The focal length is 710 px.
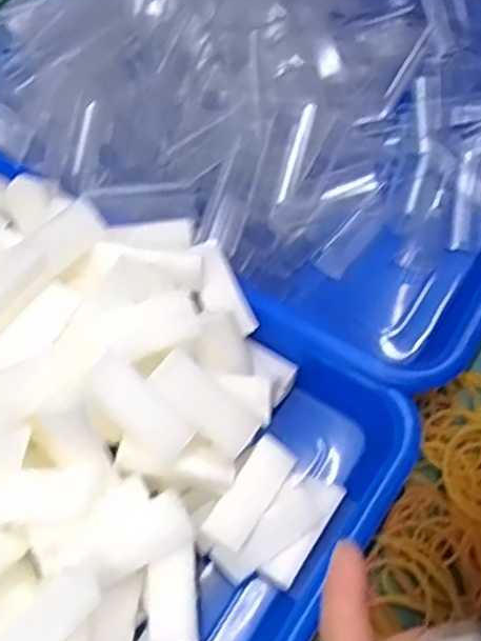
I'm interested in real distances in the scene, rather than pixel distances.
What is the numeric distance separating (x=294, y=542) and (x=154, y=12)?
26.4 centimetres

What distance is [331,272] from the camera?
0.361 m

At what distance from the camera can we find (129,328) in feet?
0.884

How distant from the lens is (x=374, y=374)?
1.013 ft

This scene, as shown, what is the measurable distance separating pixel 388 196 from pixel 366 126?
4.2 centimetres

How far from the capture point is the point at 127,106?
1.172 feet

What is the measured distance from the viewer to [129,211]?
13.76 inches

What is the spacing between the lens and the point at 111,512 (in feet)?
0.861

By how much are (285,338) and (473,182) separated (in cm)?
14.1

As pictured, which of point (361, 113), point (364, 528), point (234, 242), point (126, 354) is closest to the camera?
point (126, 354)

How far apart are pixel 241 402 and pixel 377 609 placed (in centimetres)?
10.3

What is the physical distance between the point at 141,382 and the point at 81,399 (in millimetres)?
22

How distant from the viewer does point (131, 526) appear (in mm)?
263

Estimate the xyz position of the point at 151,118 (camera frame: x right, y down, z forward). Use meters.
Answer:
(-0.045, -0.102, 0.355)

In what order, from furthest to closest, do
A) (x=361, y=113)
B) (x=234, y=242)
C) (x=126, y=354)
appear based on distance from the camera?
(x=361, y=113) > (x=234, y=242) > (x=126, y=354)

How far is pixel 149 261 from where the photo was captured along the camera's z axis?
0.290 meters

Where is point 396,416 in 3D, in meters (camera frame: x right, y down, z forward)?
(0.067, 0.041, 0.305)

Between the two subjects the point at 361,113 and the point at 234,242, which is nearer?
the point at 234,242

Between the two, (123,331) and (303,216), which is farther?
(303,216)

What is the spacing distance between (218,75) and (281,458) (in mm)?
193

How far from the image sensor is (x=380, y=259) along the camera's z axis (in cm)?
36.3

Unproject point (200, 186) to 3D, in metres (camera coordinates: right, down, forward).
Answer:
(-0.020, -0.065, 0.346)

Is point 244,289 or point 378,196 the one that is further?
point 378,196
